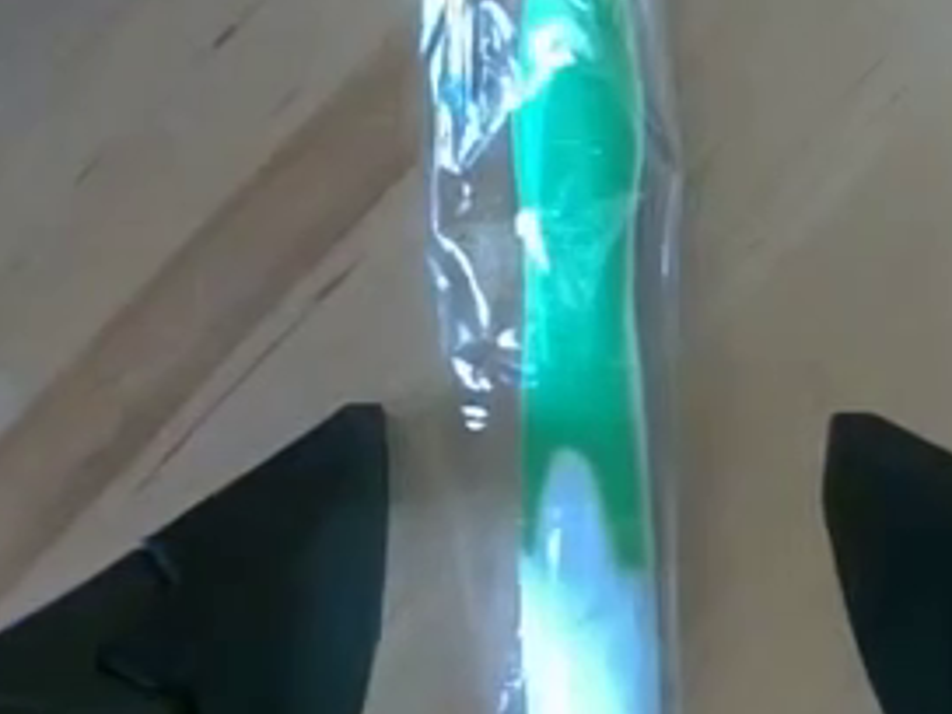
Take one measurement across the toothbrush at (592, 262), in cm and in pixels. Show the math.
Actual size ~ 1.0 cm
Endpoints: (524, 264), (636, 261)
Size in the image = sqrt((636 - 524)**2 + (264 - 261)**2) = 112 px
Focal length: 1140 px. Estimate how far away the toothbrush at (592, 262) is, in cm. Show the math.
Depth = focal length * actual size / size in the image = 1140 * 1.0 / 112 = 10.2 cm
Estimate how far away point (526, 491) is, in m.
0.106
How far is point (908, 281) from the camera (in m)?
0.115
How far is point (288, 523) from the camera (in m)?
0.078
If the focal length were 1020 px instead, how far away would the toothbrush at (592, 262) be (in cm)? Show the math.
Depth = focal length * actual size / size in the image = 1020 * 1.0 / 112 = 9.1 cm
